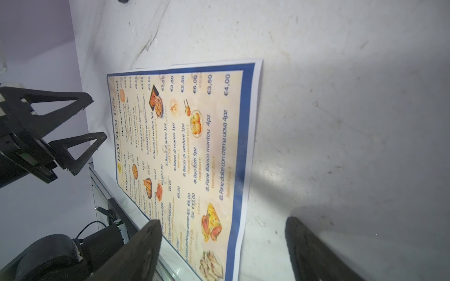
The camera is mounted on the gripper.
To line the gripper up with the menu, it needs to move 3.8 cm left.
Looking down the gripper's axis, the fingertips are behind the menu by 8.1 cm.
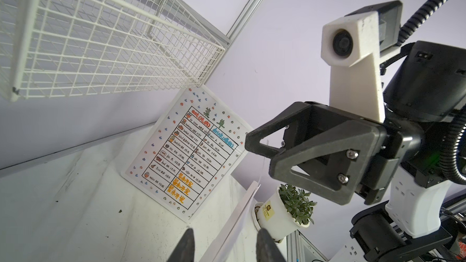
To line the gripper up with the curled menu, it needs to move 9.8 cm left.
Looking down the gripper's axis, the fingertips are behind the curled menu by 33.8 cm.
